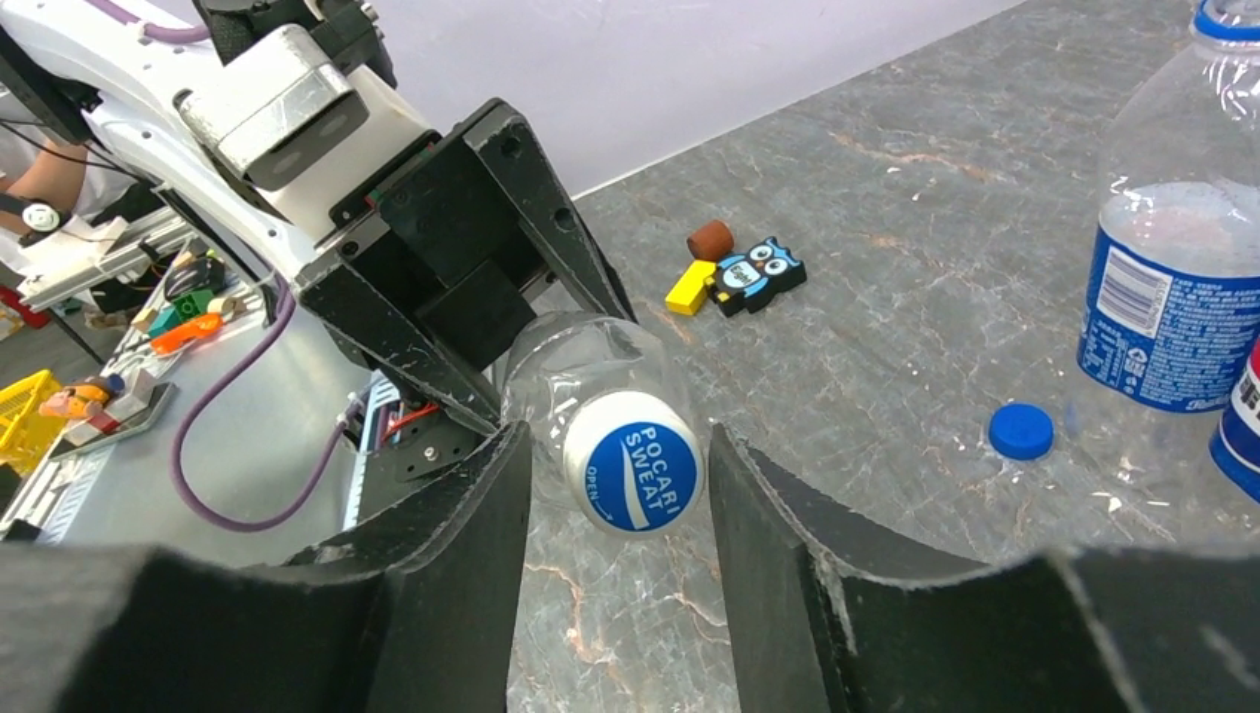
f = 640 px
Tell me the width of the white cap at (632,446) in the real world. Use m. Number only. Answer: 0.033
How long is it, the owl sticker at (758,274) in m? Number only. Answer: 0.070
